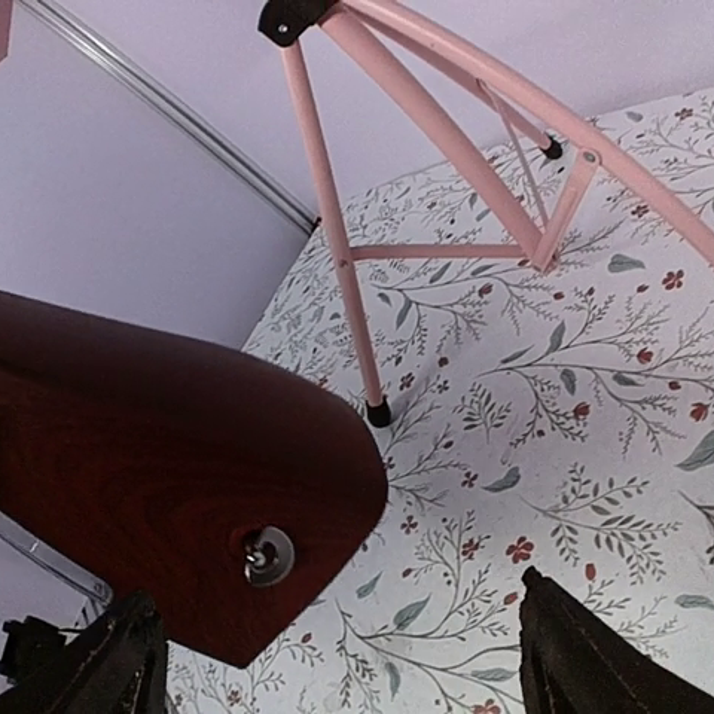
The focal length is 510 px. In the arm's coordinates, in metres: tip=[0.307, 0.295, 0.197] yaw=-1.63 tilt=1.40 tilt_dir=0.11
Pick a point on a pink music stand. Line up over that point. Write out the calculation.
Pink music stand: at (347, 21)
Where the gripper would land: (614, 685)
Error right in the picture ~ 0.070 m (as if seen from straight overhead; perspective puts the point's pixel left of the landing spot)
Error up in the picture ~ 0.252 m
Picture right, in the arm's axes = (cos(yaw), sin(yaw)) = (cos(-1.63), sin(-1.63)) = (-0.059, -0.998)
Picture up, in the arm's axes = (-sin(yaw), cos(yaw)) = (0.998, -0.059)
Move = error right * picture right + error up * picture up = 0.070 * (-0.059, -0.998) + 0.252 * (0.998, -0.059) = (0.247, -0.085) m
Goal = tip + move = (0.307, 0.295) + (0.247, -0.085) = (0.554, 0.210) m
Distance to move = sqrt(0.247**2 + (-0.085)**2) = 0.261 m
Lined up to begin with (within 0.02 m)? 0.261 >= 0.02, so no
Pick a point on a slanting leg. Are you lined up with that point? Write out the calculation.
Slanting leg: at (304, 100)
Where the gripper would land: (614, 685)
Error right in the picture ~ 0.021 m (as if seen from straight overhead; perspective puts the point's pixel left of the landing spot)
Error up in the picture ~ 0.253 m
Picture right, in the arm's axes = (cos(yaw), sin(yaw)) = (cos(-1.63), sin(-1.63)) = (-0.059, -0.998)
Picture up, in the arm's axes = (-sin(yaw), cos(yaw)) = (0.998, -0.059)
Move = error right * picture right + error up * picture up = 0.021 * (-0.059, -0.998) + 0.253 * (0.998, -0.059) = (0.251, -0.036) m
Goal = tip + move = (0.307, 0.295) + (0.251, -0.036) = (0.558, 0.259) m
Distance to move = sqrt(0.251**2 + (-0.036)**2) = 0.254 m
Lined up (within 0.02 m)? 0.254 >= 0.02, so no
